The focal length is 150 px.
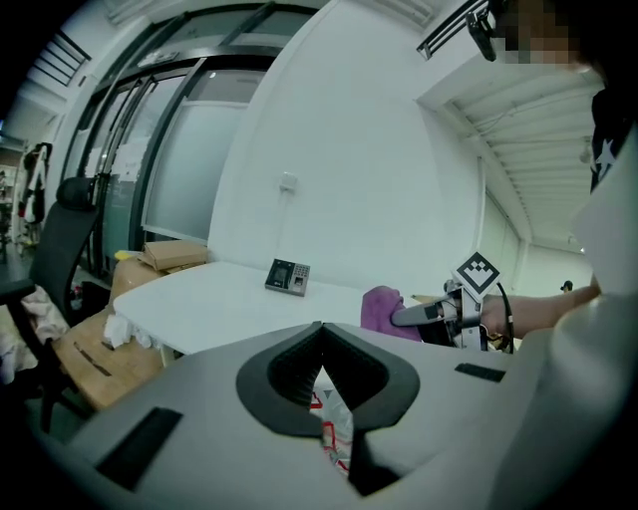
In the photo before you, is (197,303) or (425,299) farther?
(425,299)

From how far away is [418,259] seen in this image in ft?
3.393

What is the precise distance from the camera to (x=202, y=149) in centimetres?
88.5

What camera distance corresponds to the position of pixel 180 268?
508 millimetres

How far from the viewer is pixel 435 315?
19.0cm

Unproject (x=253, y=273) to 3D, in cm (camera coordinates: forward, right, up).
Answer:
(68.4, -31.2, -9.2)

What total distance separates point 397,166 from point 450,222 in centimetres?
73.1

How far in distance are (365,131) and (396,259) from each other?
0.894 meters

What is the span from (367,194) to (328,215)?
28.8 cm

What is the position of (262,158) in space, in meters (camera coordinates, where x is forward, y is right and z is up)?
(0.721, -0.310, 0.528)

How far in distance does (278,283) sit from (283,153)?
0.704m

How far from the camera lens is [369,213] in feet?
2.934

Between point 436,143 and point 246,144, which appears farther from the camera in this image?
point 436,143

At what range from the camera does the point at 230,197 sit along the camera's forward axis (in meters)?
0.708

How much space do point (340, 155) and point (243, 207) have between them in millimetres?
636

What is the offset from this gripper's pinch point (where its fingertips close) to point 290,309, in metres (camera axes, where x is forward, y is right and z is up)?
(0.337, -0.096, -0.118)

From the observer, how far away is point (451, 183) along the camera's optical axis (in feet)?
3.385

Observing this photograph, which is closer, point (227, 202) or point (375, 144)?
point (227, 202)

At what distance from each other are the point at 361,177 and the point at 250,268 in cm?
83.0

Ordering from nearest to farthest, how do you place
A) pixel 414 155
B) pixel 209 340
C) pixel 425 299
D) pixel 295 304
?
pixel 209 340, pixel 295 304, pixel 414 155, pixel 425 299

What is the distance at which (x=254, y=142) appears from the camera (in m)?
0.691

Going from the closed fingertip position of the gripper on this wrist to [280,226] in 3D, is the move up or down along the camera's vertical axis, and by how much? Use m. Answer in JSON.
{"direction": "up", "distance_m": 0.206}

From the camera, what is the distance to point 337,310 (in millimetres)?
510

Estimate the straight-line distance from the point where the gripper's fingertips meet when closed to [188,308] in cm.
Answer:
39.0

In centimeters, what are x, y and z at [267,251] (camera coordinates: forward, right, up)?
(80.7, -28.4, 1.6)

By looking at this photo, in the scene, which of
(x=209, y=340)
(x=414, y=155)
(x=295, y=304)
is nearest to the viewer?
(x=209, y=340)

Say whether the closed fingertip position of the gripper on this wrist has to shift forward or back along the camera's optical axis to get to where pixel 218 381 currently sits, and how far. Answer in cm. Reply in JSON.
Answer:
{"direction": "back", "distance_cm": 7.0}
